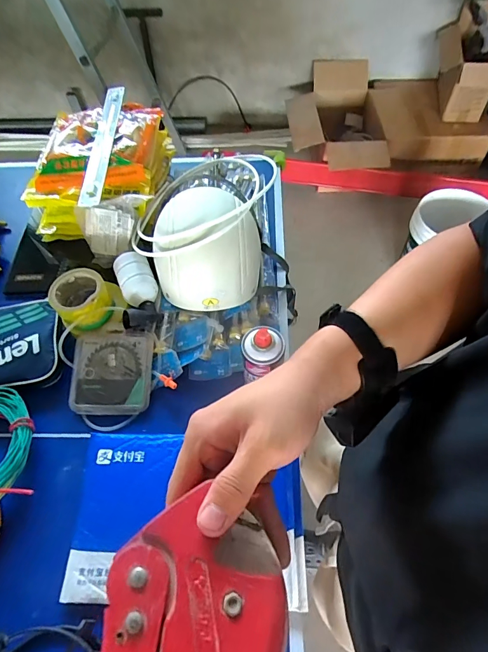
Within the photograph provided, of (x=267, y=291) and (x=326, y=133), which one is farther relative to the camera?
(x=326, y=133)

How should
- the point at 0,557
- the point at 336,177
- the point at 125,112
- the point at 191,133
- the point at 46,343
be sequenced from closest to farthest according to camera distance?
the point at 0,557
the point at 46,343
the point at 125,112
the point at 336,177
the point at 191,133

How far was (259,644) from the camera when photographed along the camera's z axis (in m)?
0.200

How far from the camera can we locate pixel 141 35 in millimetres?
1920

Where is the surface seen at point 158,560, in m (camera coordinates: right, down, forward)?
(-0.048, 0.133, 0.218)

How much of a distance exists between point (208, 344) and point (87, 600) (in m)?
0.415

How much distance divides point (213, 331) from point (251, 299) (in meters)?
0.103

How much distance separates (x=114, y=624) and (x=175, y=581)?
3.5cm

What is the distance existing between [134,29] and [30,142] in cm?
82.2

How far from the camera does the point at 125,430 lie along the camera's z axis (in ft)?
2.162

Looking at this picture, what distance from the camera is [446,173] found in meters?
2.083

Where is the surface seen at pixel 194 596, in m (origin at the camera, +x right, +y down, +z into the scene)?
(-0.027, 0.148, 0.210)

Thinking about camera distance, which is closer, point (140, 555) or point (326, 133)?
point (140, 555)

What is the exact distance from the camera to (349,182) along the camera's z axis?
1989 millimetres

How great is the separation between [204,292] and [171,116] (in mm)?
1894

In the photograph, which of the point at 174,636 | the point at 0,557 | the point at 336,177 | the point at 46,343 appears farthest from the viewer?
the point at 336,177

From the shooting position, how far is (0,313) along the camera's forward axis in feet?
2.455

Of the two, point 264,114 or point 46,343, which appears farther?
point 264,114

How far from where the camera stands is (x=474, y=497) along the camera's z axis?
245 millimetres

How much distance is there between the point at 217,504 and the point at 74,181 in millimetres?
752

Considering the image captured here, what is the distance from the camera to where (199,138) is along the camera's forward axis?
7.309 ft

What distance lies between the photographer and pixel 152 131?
0.857 metres

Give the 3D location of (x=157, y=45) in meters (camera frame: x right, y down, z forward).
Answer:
(-0.446, -1.440, 1.973)
